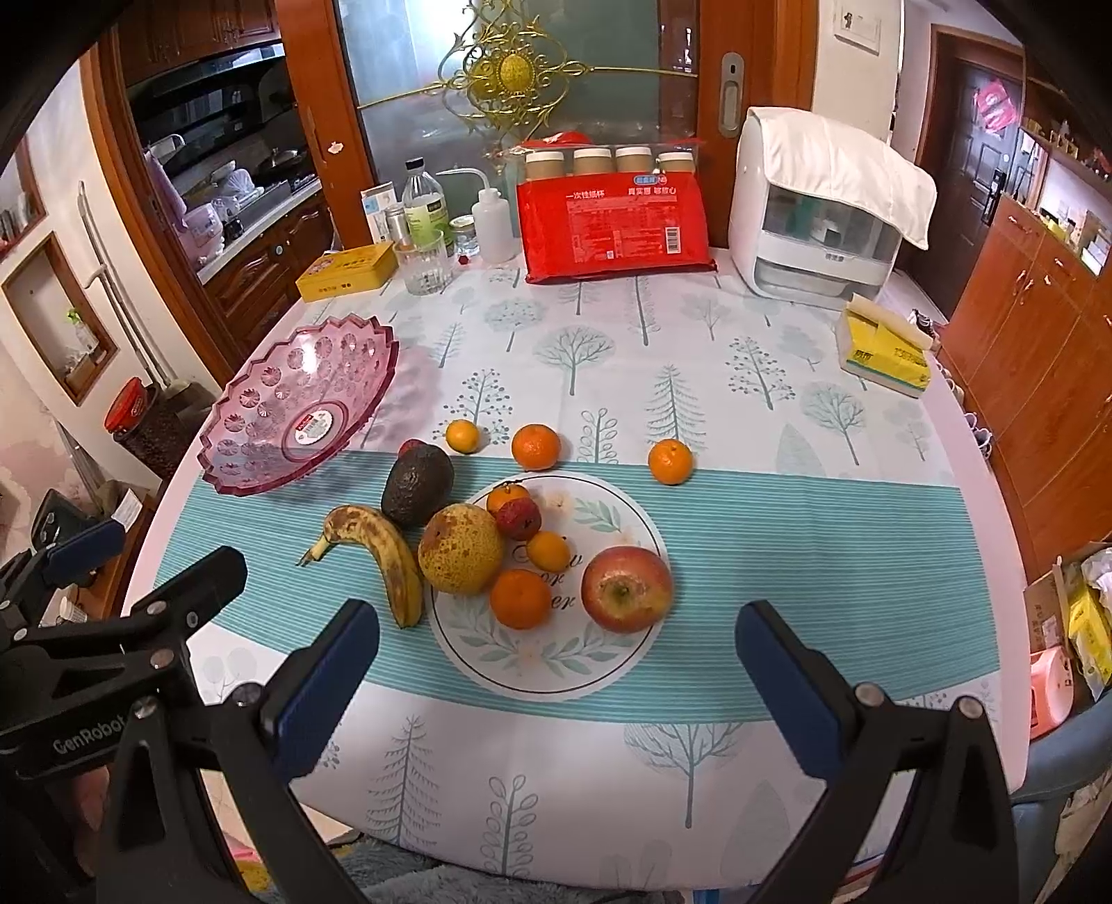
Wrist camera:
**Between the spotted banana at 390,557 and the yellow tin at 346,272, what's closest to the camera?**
The spotted banana.

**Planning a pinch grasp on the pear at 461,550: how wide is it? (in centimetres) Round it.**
About 7cm.

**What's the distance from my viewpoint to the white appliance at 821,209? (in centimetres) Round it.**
About 42cm.

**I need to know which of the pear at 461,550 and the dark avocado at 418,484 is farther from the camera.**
The dark avocado.

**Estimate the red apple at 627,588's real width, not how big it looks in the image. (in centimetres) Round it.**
About 6cm.

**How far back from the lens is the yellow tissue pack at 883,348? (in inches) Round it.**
About 16in.

